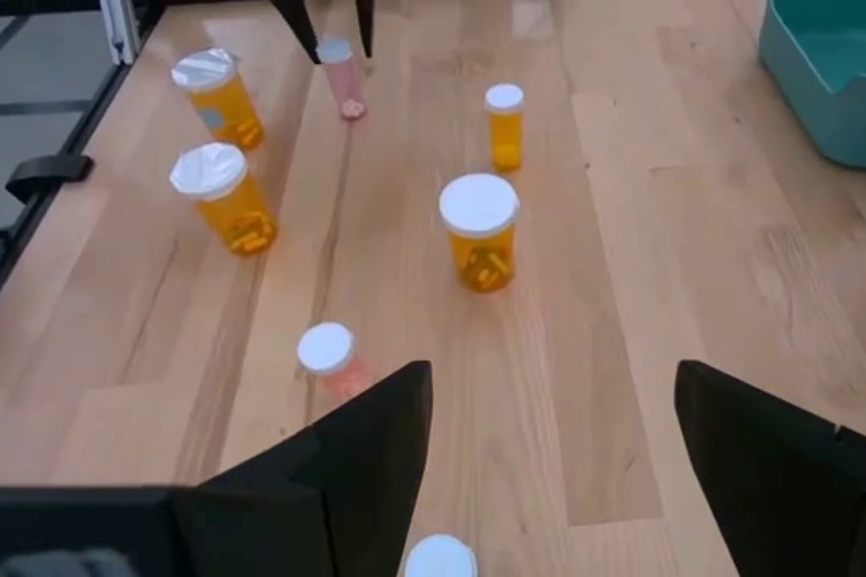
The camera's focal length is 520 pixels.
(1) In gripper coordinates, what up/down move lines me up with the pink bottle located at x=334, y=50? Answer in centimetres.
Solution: It's 9.0 cm up.
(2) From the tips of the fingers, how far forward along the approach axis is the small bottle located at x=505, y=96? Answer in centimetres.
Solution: About 28.6 cm, forward only.
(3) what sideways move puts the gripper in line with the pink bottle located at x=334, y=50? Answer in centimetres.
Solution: Something like 14.4 cm left.
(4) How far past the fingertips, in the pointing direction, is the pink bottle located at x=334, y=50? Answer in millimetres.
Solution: Approximately 349 mm.
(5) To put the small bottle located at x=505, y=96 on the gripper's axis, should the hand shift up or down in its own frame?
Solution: Move up.
